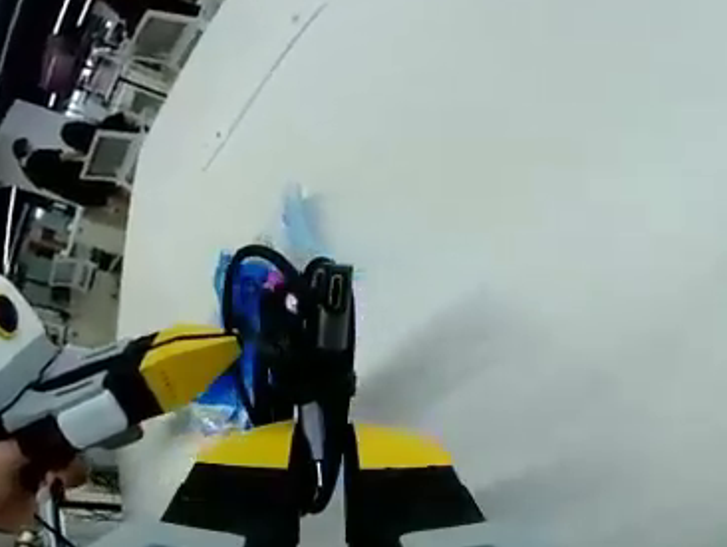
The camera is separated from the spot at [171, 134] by eighty-two centimetres.
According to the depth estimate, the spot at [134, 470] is fifty-four centimetres from the camera.
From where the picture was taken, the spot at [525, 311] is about eighteen centimetres away.
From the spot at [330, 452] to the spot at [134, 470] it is sixty-one centimetres.
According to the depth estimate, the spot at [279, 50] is forty-six centimetres from the camera.
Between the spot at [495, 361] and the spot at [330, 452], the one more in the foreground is the spot at [330, 452].
